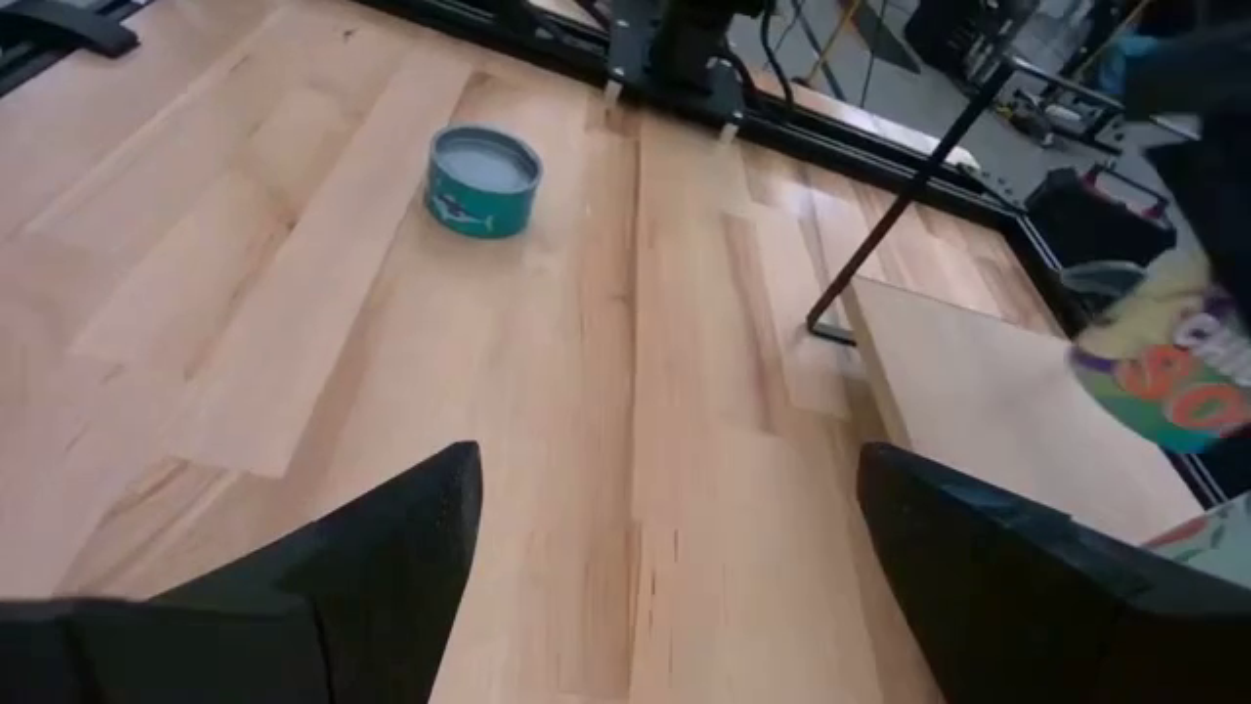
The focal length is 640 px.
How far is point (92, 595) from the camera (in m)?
0.20
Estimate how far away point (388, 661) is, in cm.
7.1
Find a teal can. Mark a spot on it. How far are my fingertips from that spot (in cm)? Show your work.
Where the fingertips would meet: pixel (683, 464), depth ≈ 10.9 cm
Teal can: pixel (483, 176), depth ≈ 35.9 cm
Ahead = object depth - fingertip depth = 35.9 - 10.9 = 25.0 cm
Right of the fingertips ≈ -8.9 cm
Down from the fingertips ≈ -12.0 cm
Straight-line distance = sqrt(ahead^2 + right^2 + down^2) = sqrt(25.0^2 + (-8.9)^2 + (-12.0)^2) = 29.1 cm
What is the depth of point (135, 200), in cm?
29.5
